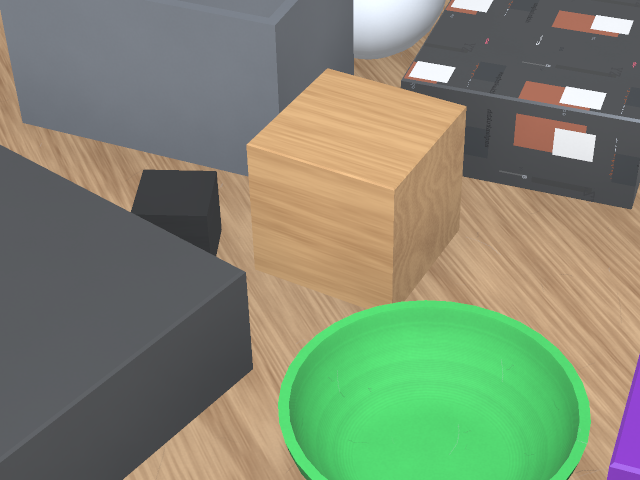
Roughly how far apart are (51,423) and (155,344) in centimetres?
3.8

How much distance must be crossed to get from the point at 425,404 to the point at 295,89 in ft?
0.457

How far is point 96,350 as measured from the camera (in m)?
0.346

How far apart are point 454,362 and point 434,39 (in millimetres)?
148

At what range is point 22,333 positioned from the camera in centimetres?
35.2

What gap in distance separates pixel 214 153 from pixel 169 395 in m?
0.136

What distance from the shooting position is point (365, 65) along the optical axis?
538mm

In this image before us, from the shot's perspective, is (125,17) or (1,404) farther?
(125,17)

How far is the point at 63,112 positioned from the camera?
497mm

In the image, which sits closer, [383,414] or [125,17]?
[383,414]

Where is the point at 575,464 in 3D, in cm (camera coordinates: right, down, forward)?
(6.6, 5.8, 33.1)

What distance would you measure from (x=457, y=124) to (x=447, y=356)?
3.12 inches

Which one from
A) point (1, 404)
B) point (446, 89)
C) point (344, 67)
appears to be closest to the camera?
point (1, 404)

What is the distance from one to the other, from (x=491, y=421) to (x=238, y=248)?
11.8 centimetres

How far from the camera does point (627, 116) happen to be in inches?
17.14

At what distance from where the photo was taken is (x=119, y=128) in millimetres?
490

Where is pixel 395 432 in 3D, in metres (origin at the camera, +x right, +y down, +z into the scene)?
(0.022, 0.056, 0.370)

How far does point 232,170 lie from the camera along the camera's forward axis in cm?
47.9

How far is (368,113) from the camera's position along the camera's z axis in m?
0.414

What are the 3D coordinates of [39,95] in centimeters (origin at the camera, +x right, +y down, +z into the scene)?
(-10.9, -5.6, 49.6)

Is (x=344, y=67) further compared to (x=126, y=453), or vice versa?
(x=344, y=67)

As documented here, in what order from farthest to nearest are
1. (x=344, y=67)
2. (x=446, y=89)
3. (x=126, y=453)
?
(x=344, y=67)
(x=446, y=89)
(x=126, y=453)

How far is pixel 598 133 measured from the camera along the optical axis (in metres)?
0.442
